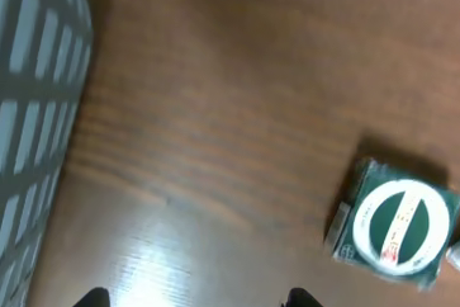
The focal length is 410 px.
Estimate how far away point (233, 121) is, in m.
0.267
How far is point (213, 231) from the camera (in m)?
0.276
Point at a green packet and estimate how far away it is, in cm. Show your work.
Pixel: (390, 228)
Endpoints: (375, 272), (413, 176)
Apparent size = √((413 - 375)² + (272 - 176)²) = 103 px
True size ≈ 6.1 cm
Distance from the camera = focal length · true size / apparent size = 410 · 6.1 / 103 = 24.3 cm
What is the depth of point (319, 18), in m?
0.258
